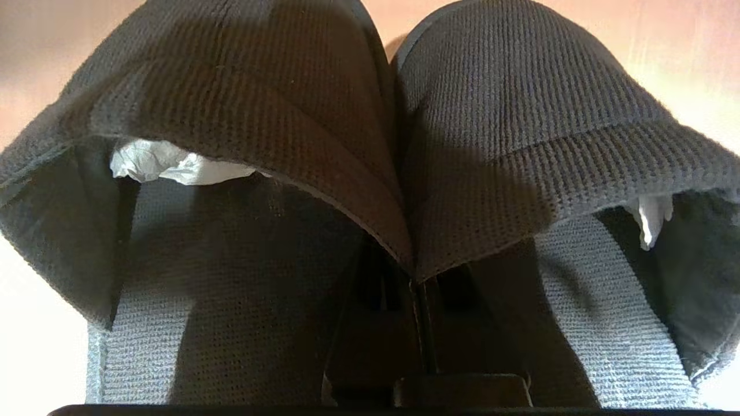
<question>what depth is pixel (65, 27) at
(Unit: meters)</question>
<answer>0.274 meters</answer>
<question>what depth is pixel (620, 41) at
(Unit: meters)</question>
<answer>0.270 meters</answer>
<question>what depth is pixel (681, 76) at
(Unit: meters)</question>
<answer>0.274 meters</answer>
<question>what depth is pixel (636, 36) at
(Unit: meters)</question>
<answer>0.269 meters</answer>
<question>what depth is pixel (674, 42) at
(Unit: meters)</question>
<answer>0.269 meters</answer>
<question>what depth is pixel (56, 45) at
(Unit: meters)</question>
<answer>0.277 meters</answer>
